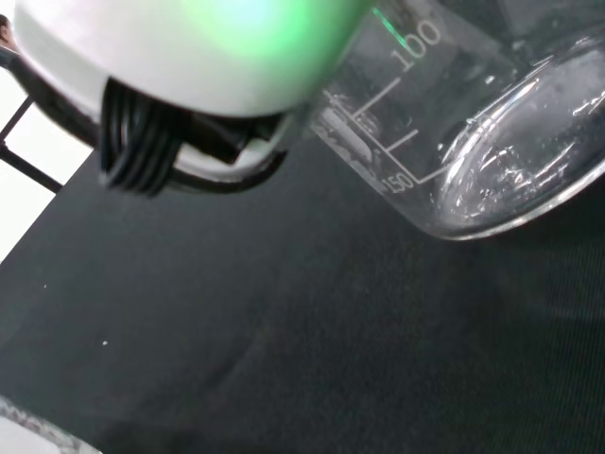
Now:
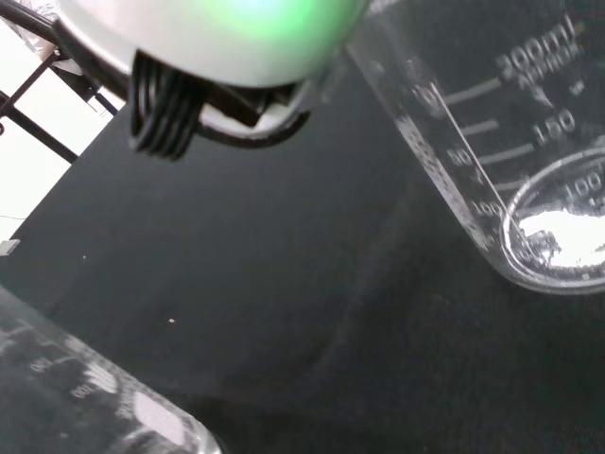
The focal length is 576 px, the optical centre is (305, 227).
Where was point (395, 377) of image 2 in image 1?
[304, 381]
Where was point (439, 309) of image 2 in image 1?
[358, 299]
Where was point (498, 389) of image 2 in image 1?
[409, 384]
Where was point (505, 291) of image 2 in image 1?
[427, 271]
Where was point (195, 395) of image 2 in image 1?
[109, 420]
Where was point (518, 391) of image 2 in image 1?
[430, 384]
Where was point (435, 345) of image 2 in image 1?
[349, 340]
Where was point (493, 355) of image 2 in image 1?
[408, 344]
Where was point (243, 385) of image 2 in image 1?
[156, 405]
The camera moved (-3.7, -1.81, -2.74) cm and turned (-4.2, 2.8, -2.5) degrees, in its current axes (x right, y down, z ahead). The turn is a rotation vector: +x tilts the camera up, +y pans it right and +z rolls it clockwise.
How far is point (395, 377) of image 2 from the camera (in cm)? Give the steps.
Same point in image 1: (304, 381)
Lens distortion: small
With the camera's turn undone = (304, 381) rotated by (4.2, -2.8, 2.5) degrees = (270, 336)
Disparity in x = 270 − 395 = -125 px
Pixels from centre = 270 − 305 = -35 px
Depth = (focal length × move right − pixels from centre × move ahead) ÷ disparity = (576 × (-3.7) − (-35) × (-2.74)) ÷ (-125) = (-2131.2 − 95.9) ÷ (-125) = -2227.1 ÷ (-125) = 17.8 cm
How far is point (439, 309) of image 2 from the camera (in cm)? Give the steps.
Same point in image 1: (358, 299)
Lens distortion: small
With the camera's turn undone = (358, 299) rotated by (4.2, -2.8, 2.5) degrees = (327, 258)
Disparity in x = 327 − 439 = -112 px
Pixels from centre = 327 − 305 = 22 px
Depth = (focal length × move right − pixels from centre × move ahead) ÷ disparity = (576 × (-3.7) − 22 × (-2.74)) ÷ (-112) = (-2131.2 − (-60.28)) ÷ (-112) = -2070.92 ÷ (-112) = 18.5 cm
